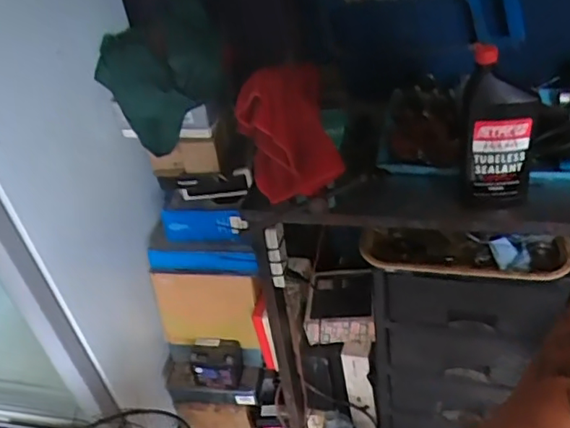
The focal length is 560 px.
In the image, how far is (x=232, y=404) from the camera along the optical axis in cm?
147.1

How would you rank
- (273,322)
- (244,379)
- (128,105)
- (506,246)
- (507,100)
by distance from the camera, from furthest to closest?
1. (244,379)
2. (273,322)
3. (128,105)
4. (506,246)
5. (507,100)

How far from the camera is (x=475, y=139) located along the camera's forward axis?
84.3 centimetres

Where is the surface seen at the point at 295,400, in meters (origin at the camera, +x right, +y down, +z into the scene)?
(0.026, 0.436, 1.325)

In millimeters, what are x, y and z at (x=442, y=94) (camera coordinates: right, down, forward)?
(319, -242, 1133)

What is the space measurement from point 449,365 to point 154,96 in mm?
782

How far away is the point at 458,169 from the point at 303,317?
0.555 m

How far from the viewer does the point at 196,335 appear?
4.759 ft

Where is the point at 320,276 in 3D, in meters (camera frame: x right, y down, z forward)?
(0.088, 0.156, 1.405)

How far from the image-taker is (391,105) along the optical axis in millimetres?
1146

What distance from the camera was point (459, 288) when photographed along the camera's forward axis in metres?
0.995

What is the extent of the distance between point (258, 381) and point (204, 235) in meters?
0.441

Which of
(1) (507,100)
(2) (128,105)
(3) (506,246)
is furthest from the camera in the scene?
(2) (128,105)

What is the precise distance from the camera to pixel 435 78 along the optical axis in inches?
45.47

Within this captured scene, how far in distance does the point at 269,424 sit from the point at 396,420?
41.9cm

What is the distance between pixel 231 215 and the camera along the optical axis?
4.261 feet

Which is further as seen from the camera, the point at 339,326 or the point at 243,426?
the point at 243,426

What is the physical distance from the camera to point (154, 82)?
3.295 ft

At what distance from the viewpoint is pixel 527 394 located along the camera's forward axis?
287 mm

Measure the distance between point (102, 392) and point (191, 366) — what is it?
26.4 centimetres

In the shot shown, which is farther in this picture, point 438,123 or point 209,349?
point 209,349

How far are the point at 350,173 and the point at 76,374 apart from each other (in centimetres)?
70.9

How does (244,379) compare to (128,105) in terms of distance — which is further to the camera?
(244,379)
